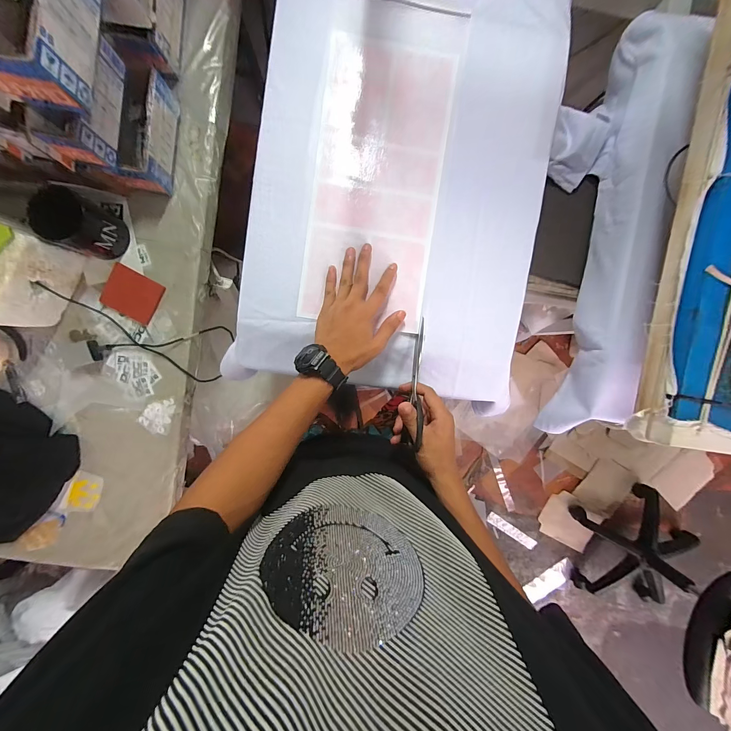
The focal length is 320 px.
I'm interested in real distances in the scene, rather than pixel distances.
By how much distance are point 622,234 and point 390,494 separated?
51.7 centimetres

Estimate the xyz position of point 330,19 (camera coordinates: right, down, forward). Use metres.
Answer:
(-0.047, -0.464, 0.423)

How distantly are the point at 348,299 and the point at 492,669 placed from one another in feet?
1.224

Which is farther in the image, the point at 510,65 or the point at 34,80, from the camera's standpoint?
the point at 510,65

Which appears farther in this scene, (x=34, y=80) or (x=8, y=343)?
(x=8, y=343)

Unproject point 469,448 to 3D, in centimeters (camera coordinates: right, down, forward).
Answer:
(45.5, 36.4, 137.5)

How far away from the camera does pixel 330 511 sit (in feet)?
1.011

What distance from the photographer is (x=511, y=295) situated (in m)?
0.460

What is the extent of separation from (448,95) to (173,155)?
453 mm

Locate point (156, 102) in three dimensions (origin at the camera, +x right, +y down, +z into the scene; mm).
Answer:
(-318, -400, 479)

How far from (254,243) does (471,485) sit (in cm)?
132.3

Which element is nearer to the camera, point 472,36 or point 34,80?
point 34,80

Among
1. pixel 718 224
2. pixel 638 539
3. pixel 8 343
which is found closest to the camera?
pixel 718 224

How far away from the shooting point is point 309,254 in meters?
0.441

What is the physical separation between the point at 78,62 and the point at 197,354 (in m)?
0.403

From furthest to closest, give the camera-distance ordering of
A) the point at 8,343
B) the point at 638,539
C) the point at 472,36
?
the point at 638,539 → the point at 8,343 → the point at 472,36

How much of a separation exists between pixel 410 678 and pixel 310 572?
0.303 ft

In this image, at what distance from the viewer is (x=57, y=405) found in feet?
1.850

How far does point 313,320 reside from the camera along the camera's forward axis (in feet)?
1.478

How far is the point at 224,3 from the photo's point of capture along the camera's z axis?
1.750 feet

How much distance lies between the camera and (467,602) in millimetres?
235

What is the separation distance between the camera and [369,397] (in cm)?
131.7

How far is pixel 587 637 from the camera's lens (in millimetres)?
1491
